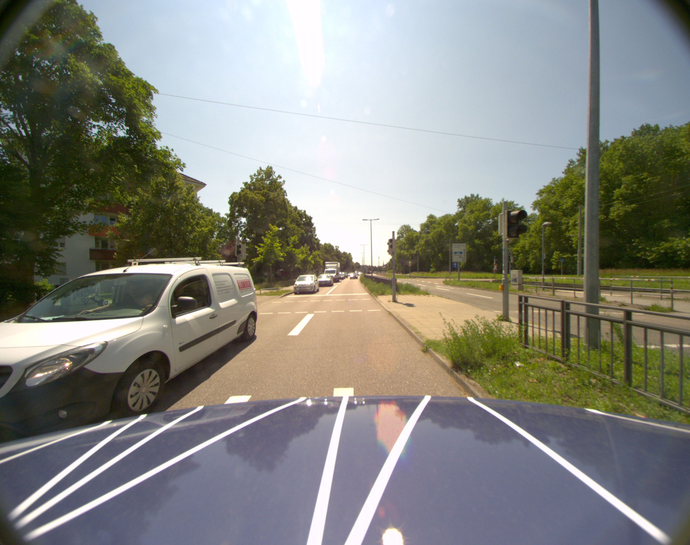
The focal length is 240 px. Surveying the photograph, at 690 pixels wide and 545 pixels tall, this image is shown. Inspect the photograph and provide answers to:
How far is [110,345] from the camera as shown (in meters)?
2.45

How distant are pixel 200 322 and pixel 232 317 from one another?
1049 millimetres

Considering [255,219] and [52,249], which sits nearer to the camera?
[52,249]

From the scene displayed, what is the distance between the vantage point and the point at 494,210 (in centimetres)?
7081

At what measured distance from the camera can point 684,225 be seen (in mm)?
31674

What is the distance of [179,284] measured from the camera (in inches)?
140

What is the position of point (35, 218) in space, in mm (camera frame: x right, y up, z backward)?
(-11769, 2139, -9156)

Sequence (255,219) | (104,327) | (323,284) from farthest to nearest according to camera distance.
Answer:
(255,219)
(323,284)
(104,327)

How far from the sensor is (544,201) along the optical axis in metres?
51.2

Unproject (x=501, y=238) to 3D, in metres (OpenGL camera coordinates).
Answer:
(4.38, 1.05, -6.84)

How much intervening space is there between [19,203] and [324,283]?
68.3 feet

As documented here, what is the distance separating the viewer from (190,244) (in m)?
23.0

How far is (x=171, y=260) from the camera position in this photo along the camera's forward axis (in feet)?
63.6

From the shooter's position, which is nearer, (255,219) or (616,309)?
(616,309)

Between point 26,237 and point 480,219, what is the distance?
8532cm

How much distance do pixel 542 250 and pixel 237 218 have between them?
57.7 m

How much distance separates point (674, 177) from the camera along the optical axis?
111ft

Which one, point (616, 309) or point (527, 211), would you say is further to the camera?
point (527, 211)

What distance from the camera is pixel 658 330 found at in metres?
6.65

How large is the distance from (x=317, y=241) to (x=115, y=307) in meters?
57.4

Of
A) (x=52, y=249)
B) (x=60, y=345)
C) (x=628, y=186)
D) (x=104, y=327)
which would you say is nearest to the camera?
(x=60, y=345)

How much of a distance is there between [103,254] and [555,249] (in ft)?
234

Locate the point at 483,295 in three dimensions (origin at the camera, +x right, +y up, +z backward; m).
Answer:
(9.08, -1.36, -16.02)
